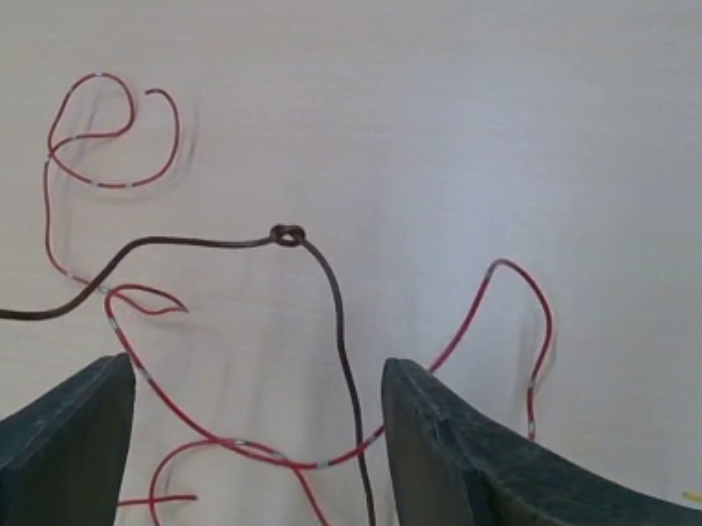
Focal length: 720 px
Prompt: What is the distance between the camera and the spot at pixel (523, 19), in inches?
Response: 10

Prompt: Of the spot at pixel (490, 506) and the spot at pixel (365, 308), which has the smaller depth?
Response: spot at pixel (490, 506)

Prompt: I'd like to know the distance between the spot at pixel (151, 134) and the spot at pixel (235, 407). [inches]
Response: 5

Prompt: How far is the spot at pixel (625, 98) to the spot at pixel (365, 308), in inches?
Response: 4

Prompt: Guess how far the spot at pixel (151, 134) is from the lens. [inches]
Response: 11

Prompt: Can you tell how far the spot at pixel (235, 407) is from the camera, in inches?
Response: 9

